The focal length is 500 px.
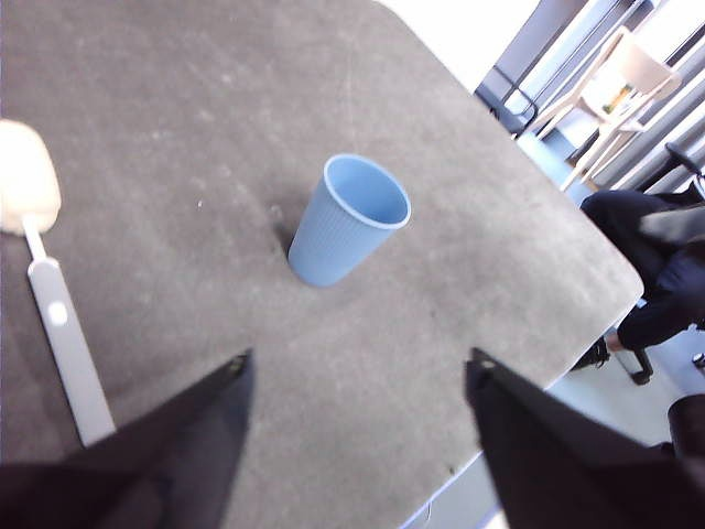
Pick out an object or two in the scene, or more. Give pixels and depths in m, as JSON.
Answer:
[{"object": "handle", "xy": [69, 353], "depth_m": 0.321}]

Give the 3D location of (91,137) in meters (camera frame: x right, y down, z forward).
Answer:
(-0.236, -0.113, 0.442)

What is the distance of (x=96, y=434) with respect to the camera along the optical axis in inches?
11.83

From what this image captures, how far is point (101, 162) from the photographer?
0.43m

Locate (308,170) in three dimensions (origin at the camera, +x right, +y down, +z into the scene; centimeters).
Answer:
(-5.9, -10.8, 56.9)

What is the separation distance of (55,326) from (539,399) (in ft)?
1.06

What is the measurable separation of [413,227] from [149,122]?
30.7cm

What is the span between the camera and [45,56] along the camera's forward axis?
0.47 metres

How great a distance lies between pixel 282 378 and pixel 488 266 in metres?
0.34

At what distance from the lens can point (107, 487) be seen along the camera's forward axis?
69mm

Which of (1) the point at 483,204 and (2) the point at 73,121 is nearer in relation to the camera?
(2) the point at 73,121

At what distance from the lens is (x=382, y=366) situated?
1.461 ft

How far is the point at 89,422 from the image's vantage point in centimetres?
30.2

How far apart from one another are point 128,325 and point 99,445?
0.29 m

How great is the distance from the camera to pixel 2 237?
0.35 metres

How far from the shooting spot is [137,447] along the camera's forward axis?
0.274 ft

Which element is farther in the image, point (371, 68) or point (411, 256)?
point (371, 68)

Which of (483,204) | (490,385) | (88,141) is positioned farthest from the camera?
(483,204)
